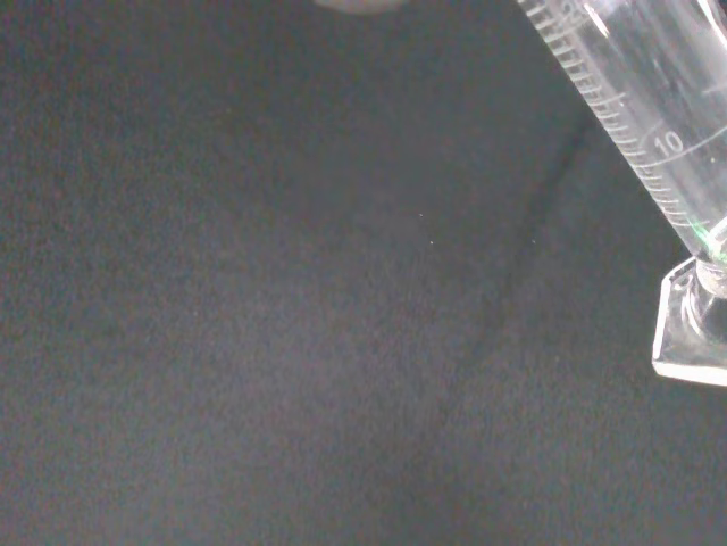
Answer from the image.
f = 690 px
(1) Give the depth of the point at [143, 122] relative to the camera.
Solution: Somewhere near 271 millimetres.
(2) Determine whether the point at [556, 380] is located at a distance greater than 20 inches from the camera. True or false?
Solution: false
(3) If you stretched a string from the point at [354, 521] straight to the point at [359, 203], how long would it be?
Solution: It's about 154 millimetres.
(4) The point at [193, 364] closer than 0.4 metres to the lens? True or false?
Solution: true
